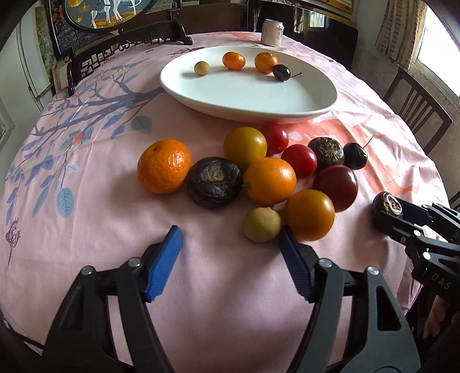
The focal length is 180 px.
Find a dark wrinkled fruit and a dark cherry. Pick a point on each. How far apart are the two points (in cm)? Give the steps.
Dark wrinkled fruit: pixel (214, 179), depth: about 12.5 cm
Dark cherry: pixel (337, 182), depth: about 11.3 cm
Difference across the image: about 9.0 cm
Depth difference = 12.5 - 11.3 = 1.2 cm
Straight-line distance = sqrt(difference across the image^2 + depth difference^2) = sqrt(9.0^2 + 1.2^2) = 9.1 cm
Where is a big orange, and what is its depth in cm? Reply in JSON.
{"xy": [163, 166], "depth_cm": 11.4}
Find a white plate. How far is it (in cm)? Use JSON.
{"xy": [245, 95], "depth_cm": 21.1}
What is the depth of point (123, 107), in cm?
20.7
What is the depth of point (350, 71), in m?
1.054
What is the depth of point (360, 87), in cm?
27.8
